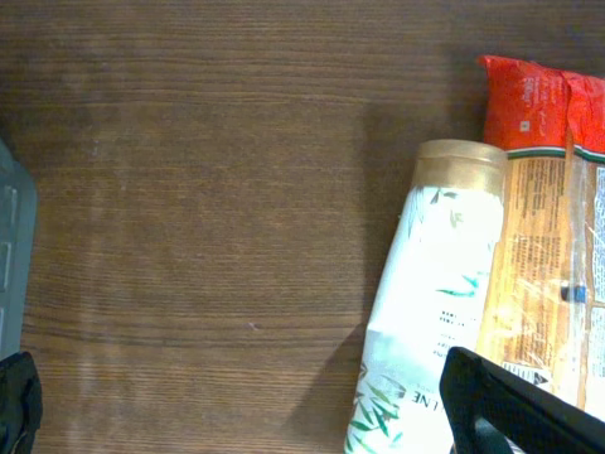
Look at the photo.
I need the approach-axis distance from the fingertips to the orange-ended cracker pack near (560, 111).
16.4 centimetres.
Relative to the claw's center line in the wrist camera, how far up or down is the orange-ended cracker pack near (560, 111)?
3.1 centimetres up.
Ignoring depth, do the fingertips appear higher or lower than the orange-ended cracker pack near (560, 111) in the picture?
Lower.
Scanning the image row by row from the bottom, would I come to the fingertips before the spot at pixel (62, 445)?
No.
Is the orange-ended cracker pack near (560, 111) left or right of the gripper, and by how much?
18.0 centimetres to the right.
